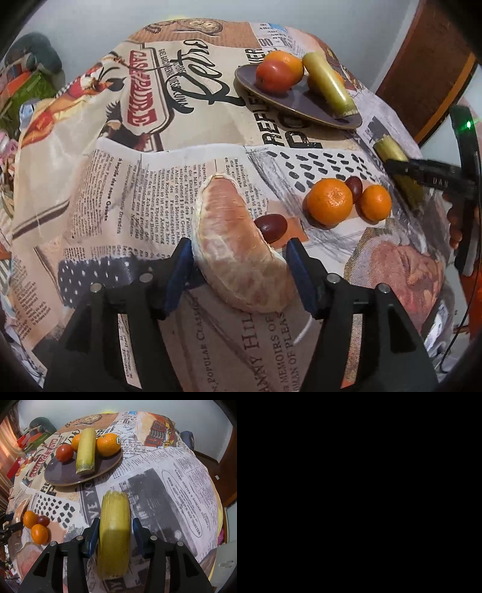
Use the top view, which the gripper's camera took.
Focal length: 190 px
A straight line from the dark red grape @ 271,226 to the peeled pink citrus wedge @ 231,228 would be 29 mm long.
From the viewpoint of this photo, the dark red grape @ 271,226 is 118 mm away.
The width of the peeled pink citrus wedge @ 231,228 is 41 mm.
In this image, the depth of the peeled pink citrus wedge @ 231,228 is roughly 104 mm.
